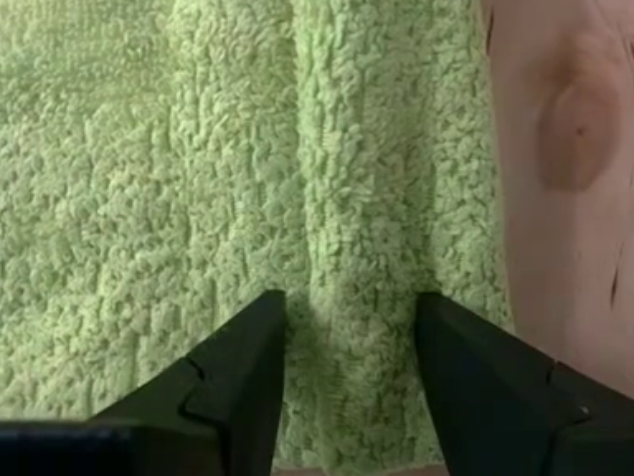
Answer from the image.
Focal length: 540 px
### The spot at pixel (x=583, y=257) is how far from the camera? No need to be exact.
About 0.10 m.

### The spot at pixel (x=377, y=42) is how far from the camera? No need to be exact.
About 0.10 m.

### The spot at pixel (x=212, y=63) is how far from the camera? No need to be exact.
About 0.11 m.

